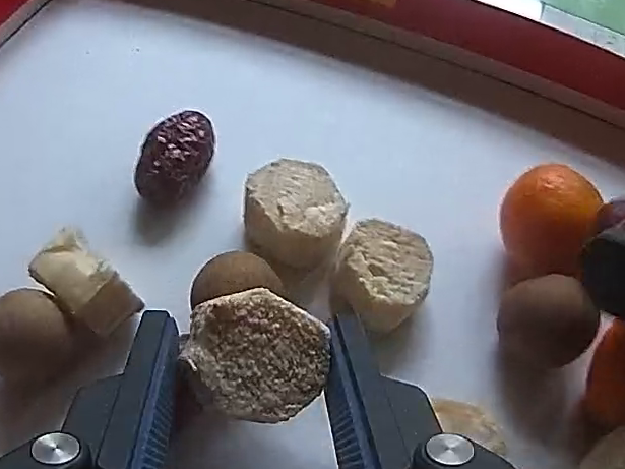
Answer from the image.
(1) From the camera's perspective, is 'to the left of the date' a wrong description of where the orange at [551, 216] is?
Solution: Yes.
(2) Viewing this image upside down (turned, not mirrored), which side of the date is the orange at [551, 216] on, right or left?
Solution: Left.
